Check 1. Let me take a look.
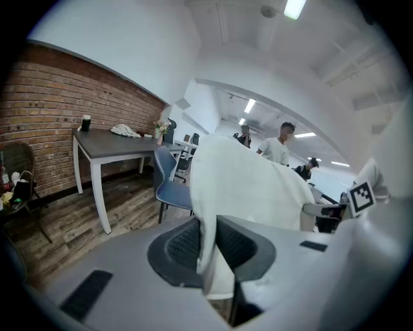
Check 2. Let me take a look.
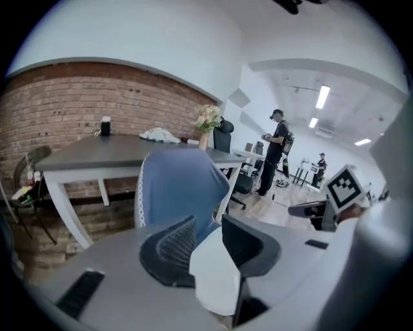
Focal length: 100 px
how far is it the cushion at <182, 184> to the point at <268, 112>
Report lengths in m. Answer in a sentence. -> Taking depth into account, the cushion at <182, 184> and the point at <268, 112> are 3.31 meters apart.
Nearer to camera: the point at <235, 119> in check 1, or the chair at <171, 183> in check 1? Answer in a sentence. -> When the point at <235, 119> in check 1 and the chair at <171, 183> in check 1 are compared by distance to the camera, the closer is the chair at <171, 183> in check 1.
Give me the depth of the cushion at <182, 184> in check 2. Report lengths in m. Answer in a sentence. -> Along the camera's viewing axis, the cushion at <182, 184> in check 2 is 0.28 meters out.
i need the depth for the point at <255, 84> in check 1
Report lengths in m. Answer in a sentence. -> The camera sees the point at <255, 84> in check 1 at a depth of 1.35 meters.
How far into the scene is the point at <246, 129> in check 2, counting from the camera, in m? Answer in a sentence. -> The point at <246, 129> in check 2 appears at a camera distance of 2.14 meters.
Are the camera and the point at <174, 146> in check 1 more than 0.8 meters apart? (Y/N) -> Y
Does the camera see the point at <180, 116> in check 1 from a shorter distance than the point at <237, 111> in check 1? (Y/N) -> Y
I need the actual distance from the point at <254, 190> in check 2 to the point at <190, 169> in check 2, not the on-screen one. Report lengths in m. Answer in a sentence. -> A straight line from the point at <254, 190> in check 2 to the point at <190, 169> in check 2 would be 2.12 meters long.
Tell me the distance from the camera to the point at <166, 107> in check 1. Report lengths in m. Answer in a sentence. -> The point at <166, 107> in check 1 lies at roughly 1.65 meters from the camera.
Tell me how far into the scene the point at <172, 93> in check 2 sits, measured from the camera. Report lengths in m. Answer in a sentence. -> The camera sees the point at <172, 93> in check 2 at a depth of 0.92 meters.
